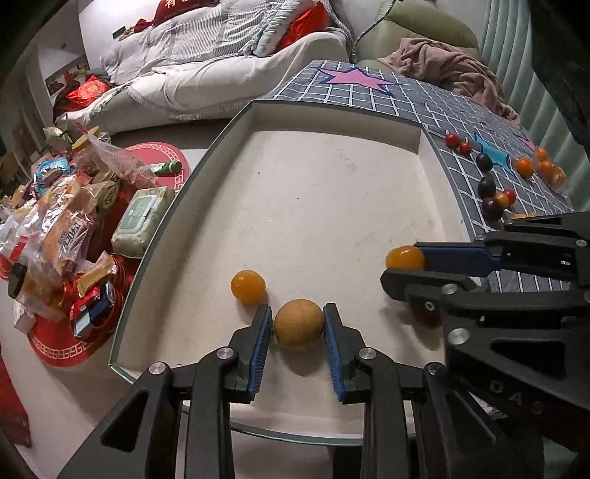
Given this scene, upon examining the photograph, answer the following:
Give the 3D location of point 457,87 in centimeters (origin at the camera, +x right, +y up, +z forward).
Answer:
(70.4, 72.4, 60.8)

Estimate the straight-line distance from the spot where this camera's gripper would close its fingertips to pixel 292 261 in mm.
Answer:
33

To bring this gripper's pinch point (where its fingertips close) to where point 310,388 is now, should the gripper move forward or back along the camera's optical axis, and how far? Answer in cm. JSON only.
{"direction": "back", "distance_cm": 2.3}

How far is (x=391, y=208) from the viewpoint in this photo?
0.175 m

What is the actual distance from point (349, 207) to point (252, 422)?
161 mm

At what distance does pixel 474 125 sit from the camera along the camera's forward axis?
1.035 feet

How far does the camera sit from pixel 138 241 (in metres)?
0.326

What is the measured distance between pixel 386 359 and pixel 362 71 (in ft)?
2.132

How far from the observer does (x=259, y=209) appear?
6.77 inches

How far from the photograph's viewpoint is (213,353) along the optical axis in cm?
7.6

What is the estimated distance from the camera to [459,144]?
9.37 inches

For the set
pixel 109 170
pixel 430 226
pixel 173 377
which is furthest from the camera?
pixel 109 170

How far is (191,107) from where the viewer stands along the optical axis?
0.980 metres

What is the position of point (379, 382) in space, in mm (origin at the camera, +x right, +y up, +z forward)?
(27, -42, 61)

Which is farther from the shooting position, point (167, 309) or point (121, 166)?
point (121, 166)

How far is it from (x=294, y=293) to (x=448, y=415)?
0.351ft

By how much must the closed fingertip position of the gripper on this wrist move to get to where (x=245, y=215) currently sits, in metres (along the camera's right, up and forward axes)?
(-0.039, 0.062, 0.038)

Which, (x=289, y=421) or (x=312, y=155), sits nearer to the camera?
(x=289, y=421)

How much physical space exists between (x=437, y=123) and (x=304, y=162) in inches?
10.98

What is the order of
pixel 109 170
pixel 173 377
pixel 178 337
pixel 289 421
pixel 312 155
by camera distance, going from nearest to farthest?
pixel 173 377, pixel 289 421, pixel 178 337, pixel 312 155, pixel 109 170

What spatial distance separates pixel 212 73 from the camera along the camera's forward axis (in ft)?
2.686

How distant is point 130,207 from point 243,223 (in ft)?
1.201

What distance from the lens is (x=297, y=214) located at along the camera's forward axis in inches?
6.65

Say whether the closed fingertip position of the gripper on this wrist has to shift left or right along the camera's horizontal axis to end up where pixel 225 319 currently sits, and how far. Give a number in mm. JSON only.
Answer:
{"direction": "left", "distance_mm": 43}

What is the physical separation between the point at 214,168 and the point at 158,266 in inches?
3.83

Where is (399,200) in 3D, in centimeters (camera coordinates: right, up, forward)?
(8.8, 4.4, 18.0)
